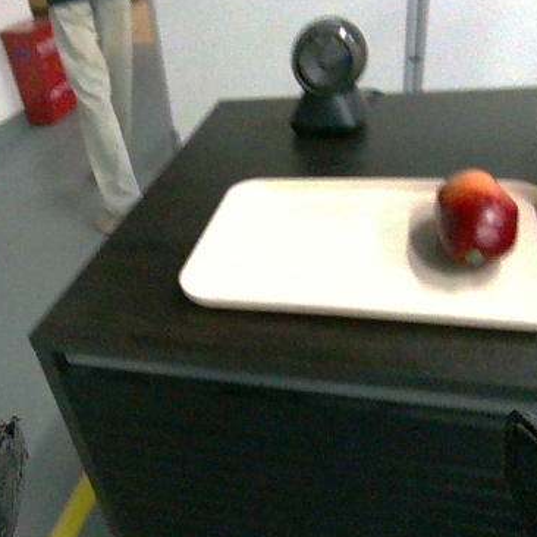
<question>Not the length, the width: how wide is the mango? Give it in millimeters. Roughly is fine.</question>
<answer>~62 mm</answer>
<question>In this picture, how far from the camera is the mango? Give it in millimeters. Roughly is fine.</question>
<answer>~448 mm</answer>
